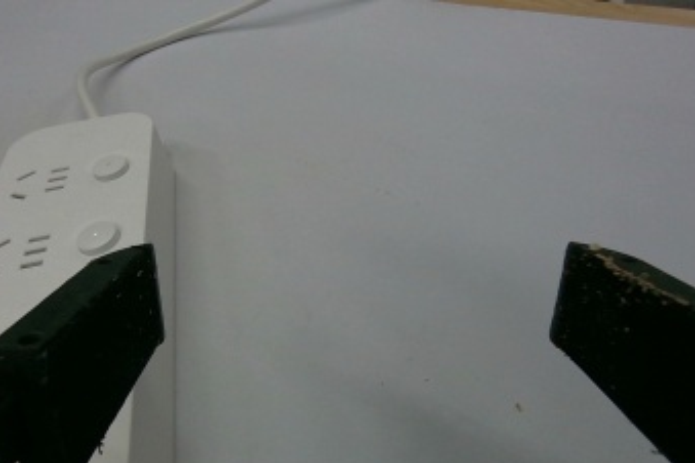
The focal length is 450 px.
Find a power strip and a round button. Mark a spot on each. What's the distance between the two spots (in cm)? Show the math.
Power strip: pixel (78, 203), depth: about 17.0 cm
Round button: pixel (99, 236), depth: about 15.3 cm
Gap in the image plane: about 2.1 cm
Depth gap = 17.0 - 15.3 = 1.7 cm
Total distance = sqrt(gap in the image plane^2 + depth gap^2) = sqrt(2.1^2 + 1.7^2) = 2.7 cm
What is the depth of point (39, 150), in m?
0.20
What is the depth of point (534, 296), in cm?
16.3
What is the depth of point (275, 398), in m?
0.14
